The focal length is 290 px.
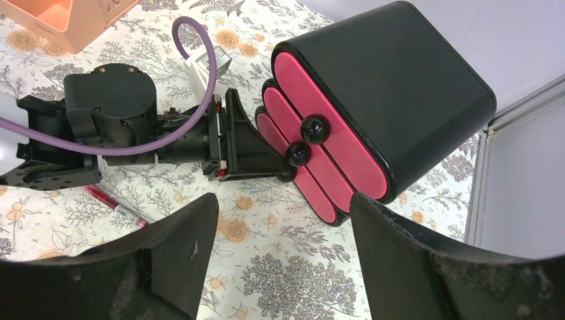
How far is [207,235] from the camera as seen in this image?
0.130 meters

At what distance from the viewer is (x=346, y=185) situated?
12.23 inches

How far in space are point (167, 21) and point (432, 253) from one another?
538mm

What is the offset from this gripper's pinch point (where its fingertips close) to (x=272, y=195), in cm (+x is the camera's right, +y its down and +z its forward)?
(-1.7, 2.8, 26.0)

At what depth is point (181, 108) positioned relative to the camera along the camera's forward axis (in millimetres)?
425

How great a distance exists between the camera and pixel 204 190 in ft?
1.272

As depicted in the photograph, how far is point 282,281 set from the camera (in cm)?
36.9

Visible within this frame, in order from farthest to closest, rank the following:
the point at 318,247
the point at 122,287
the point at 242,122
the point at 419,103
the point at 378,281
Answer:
the point at 318,247 → the point at 242,122 → the point at 419,103 → the point at 378,281 → the point at 122,287

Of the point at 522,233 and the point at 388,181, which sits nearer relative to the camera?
the point at 388,181

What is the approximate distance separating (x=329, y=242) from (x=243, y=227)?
0.401ft

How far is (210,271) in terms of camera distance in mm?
352

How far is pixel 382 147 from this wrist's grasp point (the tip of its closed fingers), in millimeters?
142

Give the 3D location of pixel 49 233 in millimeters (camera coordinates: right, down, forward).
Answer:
(-269, 80, 326)

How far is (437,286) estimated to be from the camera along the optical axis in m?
0.064

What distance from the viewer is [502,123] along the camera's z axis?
595 millimetres

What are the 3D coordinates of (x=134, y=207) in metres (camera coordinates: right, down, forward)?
(-0.188, 0.055, 0.358)

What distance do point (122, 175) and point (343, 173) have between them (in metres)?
0.278

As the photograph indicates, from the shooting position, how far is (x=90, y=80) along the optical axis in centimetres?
23.5

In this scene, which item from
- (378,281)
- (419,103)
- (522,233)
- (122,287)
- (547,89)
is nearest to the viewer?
(122,287)

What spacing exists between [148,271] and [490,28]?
0.623 m

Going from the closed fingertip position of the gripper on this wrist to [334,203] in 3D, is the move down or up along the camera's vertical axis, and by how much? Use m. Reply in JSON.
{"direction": "down", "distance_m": 0.031}

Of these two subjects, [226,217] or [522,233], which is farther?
[522,233]

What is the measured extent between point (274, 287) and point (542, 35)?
1.893 ft

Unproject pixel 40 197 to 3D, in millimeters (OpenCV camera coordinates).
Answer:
(-289, 40, 336)

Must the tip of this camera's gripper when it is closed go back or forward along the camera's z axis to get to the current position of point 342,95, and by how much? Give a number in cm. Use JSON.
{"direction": "forward", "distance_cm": 11.8}

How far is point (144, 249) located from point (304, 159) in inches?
10.26

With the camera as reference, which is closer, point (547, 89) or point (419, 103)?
point (419, 103)
